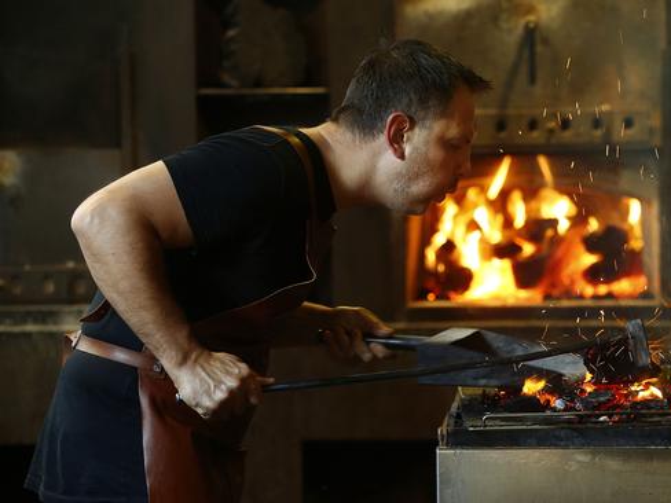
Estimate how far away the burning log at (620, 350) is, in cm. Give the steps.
Edges: (585, 366), (650, 345)
True size: about 18.9 cm
Apparent size = sqrt((650 - 585)^2 + (366 - 345)^2) = 68 px
Focal length: about 1130 px
Depth = focal length * true size / apparent size = 1130 * 18.9 / 68 = 314.1 cm
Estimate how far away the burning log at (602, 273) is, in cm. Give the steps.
Edges: (585, 272), (623, 270)
True size: about 19.5 cm
Apparent size = sqrt((623 - 585)^2 + (272 - 270)^2) = 38 px
Depth = focal length * true size / apparent size = 1130 * 19.5 / 38 = 579.9 cm
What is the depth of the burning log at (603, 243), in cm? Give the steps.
Edges: (584, 241), (628, 241)
True size: about 22.1 cm
Apparent size = 628 - 584 = 44 px
Depth = focal length * true size / apparent size = 1130 * 22.1 / 44 = 567.6 cm
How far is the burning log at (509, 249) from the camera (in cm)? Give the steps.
Edges: (493, 248), (522, 250)
True size: about 14.6 cm
Apparent size = sqrt((522 - 493)^2 + (250 - 248)^2) = 29 px
Depth = focal length * true size / apparent size = 1130 * 14.6 / 29 = 568.9 cm
